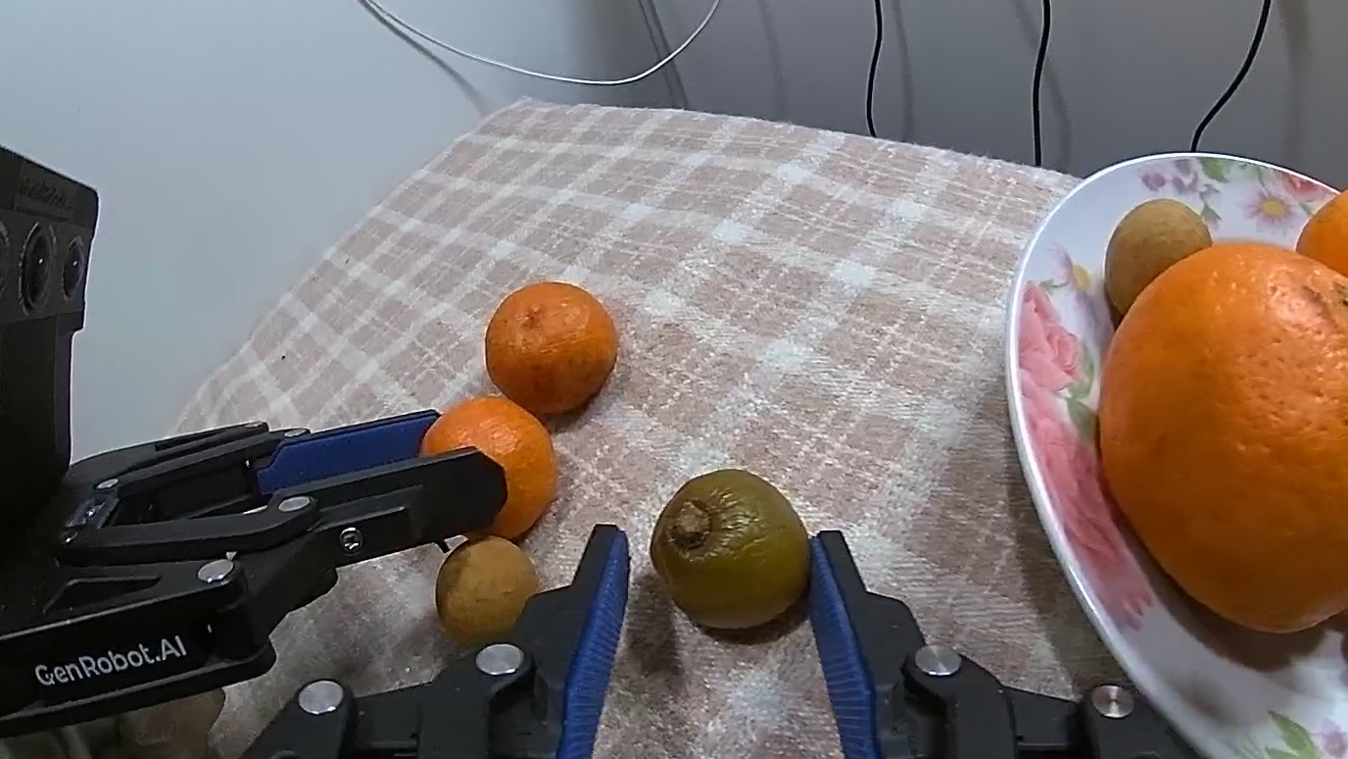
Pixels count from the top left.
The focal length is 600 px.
If the arm picks up objects in order from the left of the image to the right, which does it grab first, the wrinkled greenish-brown fruit at [730, 558] or the longan? Answer: The wrinkled greenish-brown fruit
Where would you grab the longan, its right or left side, to pull it out toward the nearest side edge of the image? Answer: Right
To drag a selection box from the center of the wrinkled greenish-brown fruit at [730, 558] to the center of the longan in top-origin pixel coordinates, would the y displacement be negative or positive? Answer: Negative
Is it false that the flowered plate at [1048, 322] sits left of the photo's centre? Answer: Yes
